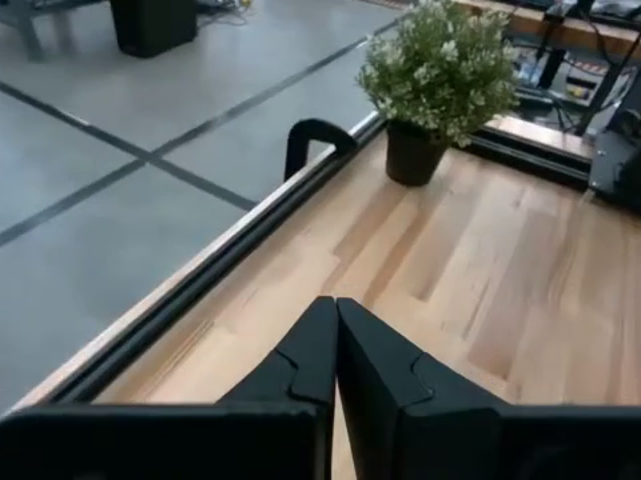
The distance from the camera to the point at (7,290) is 1.423 m.
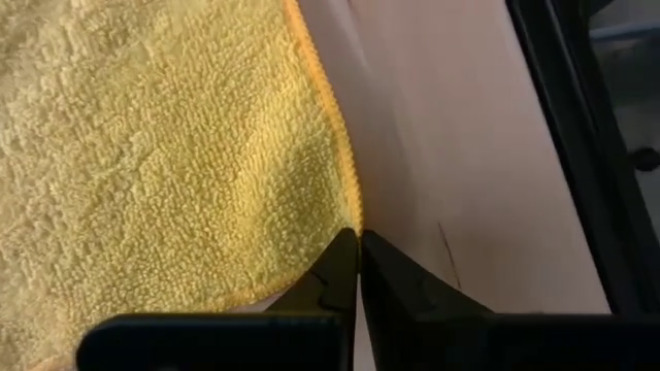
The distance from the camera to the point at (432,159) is 0.109 m.
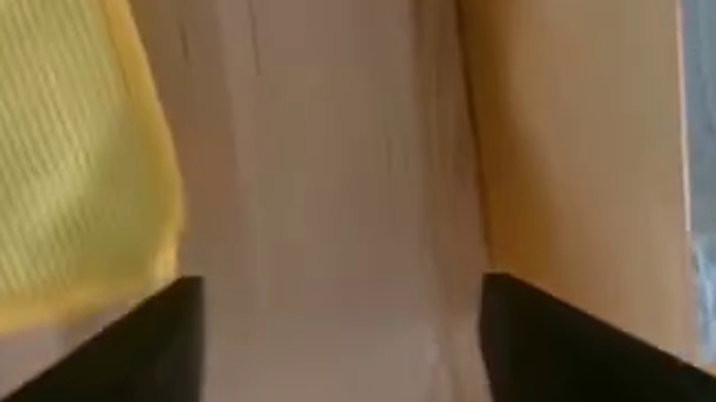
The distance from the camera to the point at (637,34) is 0.131 m.
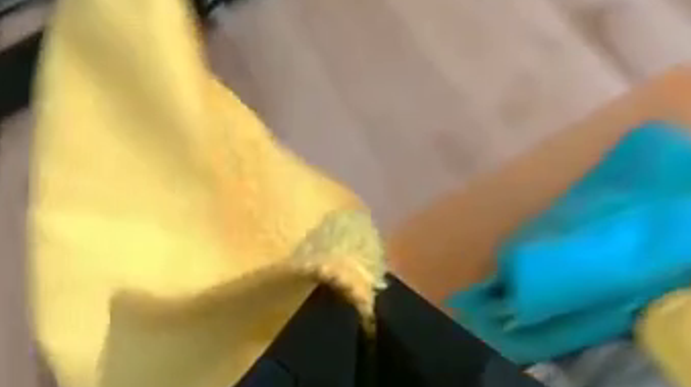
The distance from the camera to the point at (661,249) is 0.291 m.
